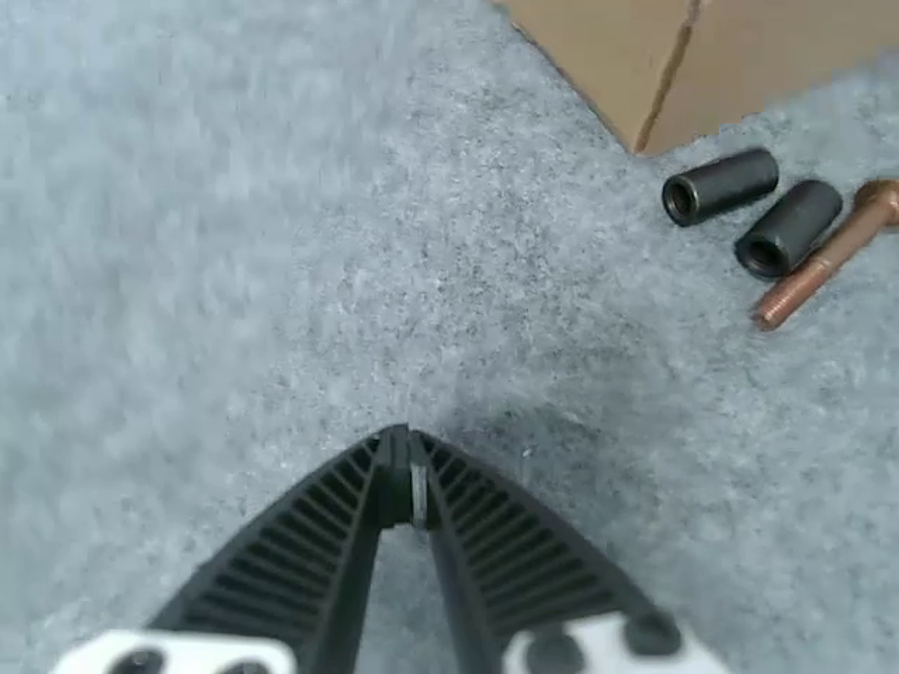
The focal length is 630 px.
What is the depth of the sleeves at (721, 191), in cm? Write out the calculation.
Actual size ≈ 1.7 cm
Edge pixels: (711, 162), (729, 211)
Apparent size = sqrt((729 - 711)^2 + (211 - 162)^2) = 52 px
Distance from the camera = focal length * actual size / apparent size = 630 * 1.7 / 52 = 20.6 cm
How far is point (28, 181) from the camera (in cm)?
21.8
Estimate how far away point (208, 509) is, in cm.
17.1
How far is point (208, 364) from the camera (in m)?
0.19
